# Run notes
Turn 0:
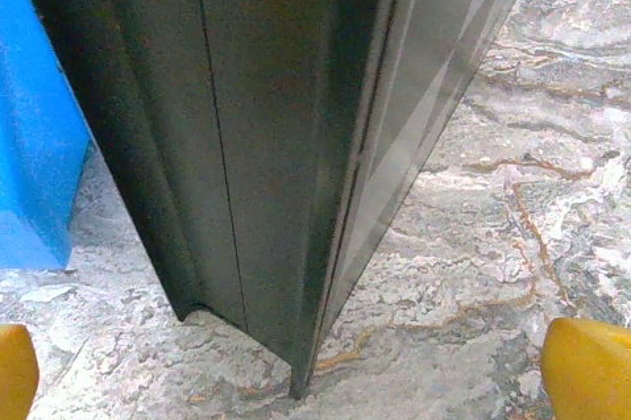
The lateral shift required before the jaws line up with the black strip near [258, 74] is 0.4 centimeters to the left.
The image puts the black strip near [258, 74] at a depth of 5.9 centimeters.
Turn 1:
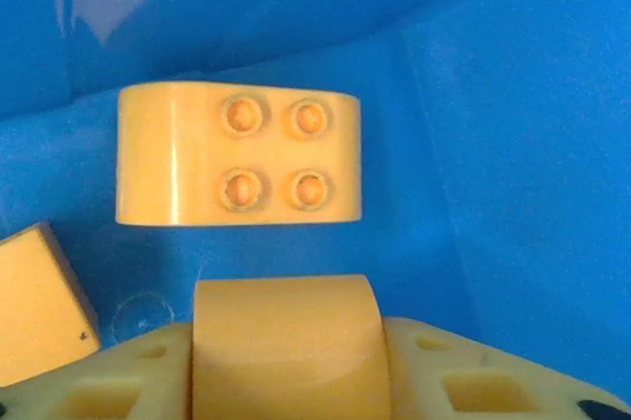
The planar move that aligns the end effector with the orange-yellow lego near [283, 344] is 0.1 centimeters to the left and 0.8 centimeters up.
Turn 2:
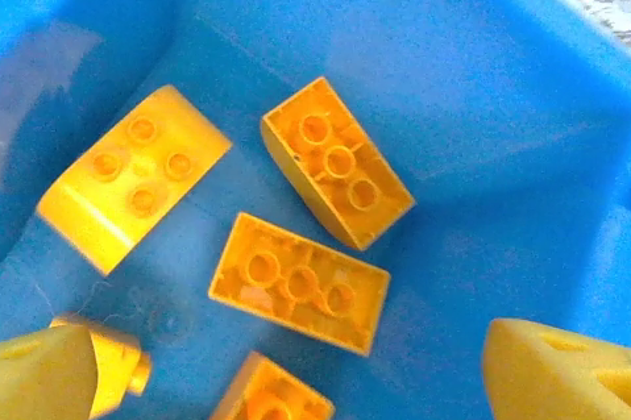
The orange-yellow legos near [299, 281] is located 10.2 centimeters from the end effector's fingertips.
